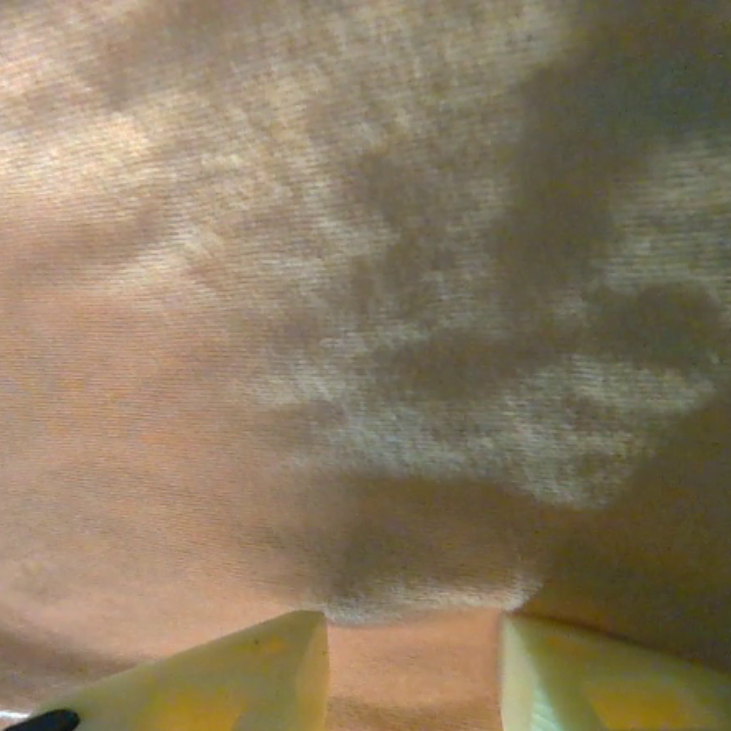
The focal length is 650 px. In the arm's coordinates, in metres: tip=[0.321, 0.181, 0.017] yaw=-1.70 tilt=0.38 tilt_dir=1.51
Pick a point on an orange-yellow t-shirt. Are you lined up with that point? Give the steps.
Orange-yellow t-shirt: pixel (367, 247)
Going straight down, the gripper lands at: (423, 618)
Error right in the image ≈ -0.006 m
Error up in the image ≈ 0.056 m
Image right, in the arm's axes = (cos(yaw), sin(yaw)) = (cos(-1.70), sin(-1.70)) = (-0.129, -0.992)
Image up, in the arm's axes = (-sin(yaw), cos(yaw)) = (0.992, -0.129)
Move = error right · image right + error up · image up = -0.006 · (-0.129, -0.992) + 0.056 · (0.992, -0.129) = (0.056, -0.001) m
Target = tip + move = (0.321, 0.181) + (0.056, -0.001) = (0.377, 0.180) m
Length of the move = √(0.056² + (-0.001)²) = 0.056 m
Lined up (within 0.02 m)? 0.056 ≥ 0.02, so no
